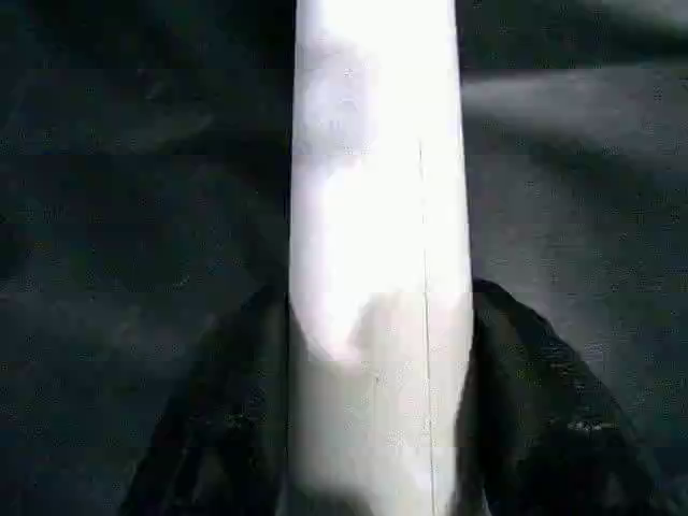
Prompt: Compute the depth of the point seen at (x=376, y=246) in camera coordinates. Use mm.
Response: approximately 83 millimeters

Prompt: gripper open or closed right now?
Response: Partly open, fingers on either side of something

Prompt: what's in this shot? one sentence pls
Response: A long white tube-like object runs vertically through the frame between two dark shapes that look like gripper fingers, over a dark, wrinkled surface.

